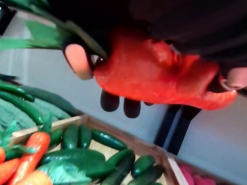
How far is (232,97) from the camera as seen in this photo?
0.339ft

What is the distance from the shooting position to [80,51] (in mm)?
96

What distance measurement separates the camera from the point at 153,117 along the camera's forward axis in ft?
2.018

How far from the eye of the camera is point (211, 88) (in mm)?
95

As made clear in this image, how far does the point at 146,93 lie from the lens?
0.102m

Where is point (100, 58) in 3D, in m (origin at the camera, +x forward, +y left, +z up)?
(0.102, 0.017, 0.024)

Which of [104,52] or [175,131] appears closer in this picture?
[104,52]

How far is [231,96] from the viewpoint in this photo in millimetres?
103

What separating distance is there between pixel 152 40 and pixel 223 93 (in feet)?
0.210

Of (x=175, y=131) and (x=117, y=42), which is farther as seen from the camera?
(x=175, y=131)

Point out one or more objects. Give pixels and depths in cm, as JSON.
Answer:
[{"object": "red pepper", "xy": [154, 75], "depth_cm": 9.5}]

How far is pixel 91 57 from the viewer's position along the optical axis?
10.2 centimetres

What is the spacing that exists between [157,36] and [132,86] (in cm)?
4.2

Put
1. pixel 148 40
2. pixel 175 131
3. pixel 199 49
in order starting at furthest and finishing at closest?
1. pixel 175 131
2. pixel 148 40
3. pixel 199 49

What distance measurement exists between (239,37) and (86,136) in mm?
386

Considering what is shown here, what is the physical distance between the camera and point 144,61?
0.093 metres

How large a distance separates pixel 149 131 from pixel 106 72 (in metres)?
0.558

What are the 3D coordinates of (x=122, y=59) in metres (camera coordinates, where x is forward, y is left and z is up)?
(0.094, 0.000, 0.022)
